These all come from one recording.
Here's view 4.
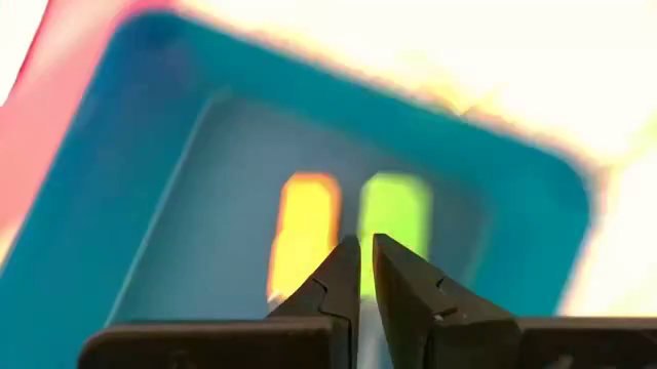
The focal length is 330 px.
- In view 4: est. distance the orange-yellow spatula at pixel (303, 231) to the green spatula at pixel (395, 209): 0.048m
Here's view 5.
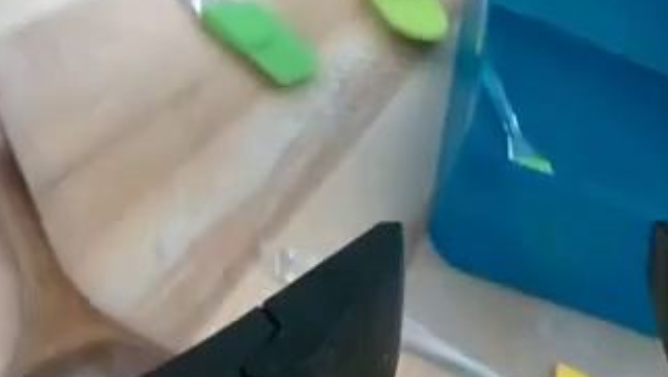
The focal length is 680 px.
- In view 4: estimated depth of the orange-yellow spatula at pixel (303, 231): 0.167m
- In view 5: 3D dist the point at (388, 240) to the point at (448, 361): 0.156m
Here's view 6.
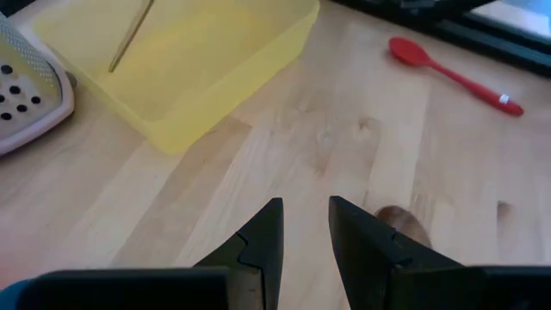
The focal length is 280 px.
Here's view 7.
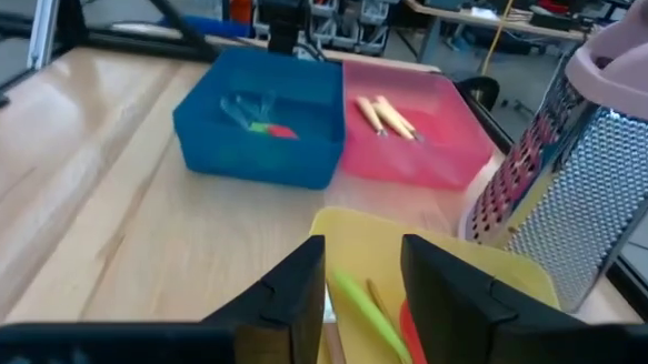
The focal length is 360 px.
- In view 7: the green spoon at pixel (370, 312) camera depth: 0.279m
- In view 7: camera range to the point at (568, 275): 0.282m
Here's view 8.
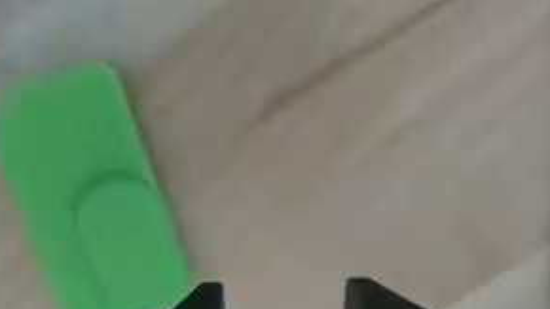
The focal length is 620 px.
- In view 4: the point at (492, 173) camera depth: 0.166m
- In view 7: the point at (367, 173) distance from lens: 0.448m
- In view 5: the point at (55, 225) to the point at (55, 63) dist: 0.081m
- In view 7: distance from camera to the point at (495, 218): 0.313m
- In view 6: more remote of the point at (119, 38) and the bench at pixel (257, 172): the point at (119, 38)
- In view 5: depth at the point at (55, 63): 0.290m
